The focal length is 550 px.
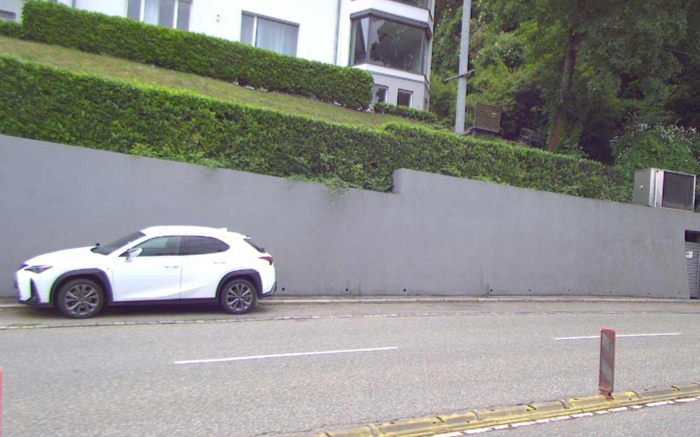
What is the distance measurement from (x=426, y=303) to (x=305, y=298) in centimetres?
277

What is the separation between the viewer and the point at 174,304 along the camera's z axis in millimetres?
11018

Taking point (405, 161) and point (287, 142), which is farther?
point (405, 161)

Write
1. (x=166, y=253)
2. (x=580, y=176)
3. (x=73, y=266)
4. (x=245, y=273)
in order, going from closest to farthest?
(x=73, y=266), (x=166, y=253), (x=245, y=273), (x=580, y=176)

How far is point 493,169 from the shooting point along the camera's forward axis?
55.0ft

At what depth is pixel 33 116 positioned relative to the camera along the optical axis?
12135mm

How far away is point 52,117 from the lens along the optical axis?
12336 mm

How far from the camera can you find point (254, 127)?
14.1 metres

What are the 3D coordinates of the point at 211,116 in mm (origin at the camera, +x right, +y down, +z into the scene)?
(-3263, -2309, 13652)

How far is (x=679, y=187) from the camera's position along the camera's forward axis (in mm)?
18848

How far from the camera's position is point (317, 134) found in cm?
1477

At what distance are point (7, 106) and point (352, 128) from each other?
7737 mm

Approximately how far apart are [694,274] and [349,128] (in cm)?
1300

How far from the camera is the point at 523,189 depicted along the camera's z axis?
16.3 m

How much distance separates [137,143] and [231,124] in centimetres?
217

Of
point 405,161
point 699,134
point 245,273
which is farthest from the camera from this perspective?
point 699,134

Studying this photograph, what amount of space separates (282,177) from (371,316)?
4.70 meters

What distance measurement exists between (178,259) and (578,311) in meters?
8.84

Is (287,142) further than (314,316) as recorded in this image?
Yes

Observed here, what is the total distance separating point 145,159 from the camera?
12538mm

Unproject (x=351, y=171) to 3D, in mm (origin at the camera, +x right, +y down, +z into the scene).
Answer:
(50, -1205, 15034)

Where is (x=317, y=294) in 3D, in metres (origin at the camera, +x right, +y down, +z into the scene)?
(-0.74, 1.72, 12.87)

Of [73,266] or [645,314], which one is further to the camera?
[645,314]
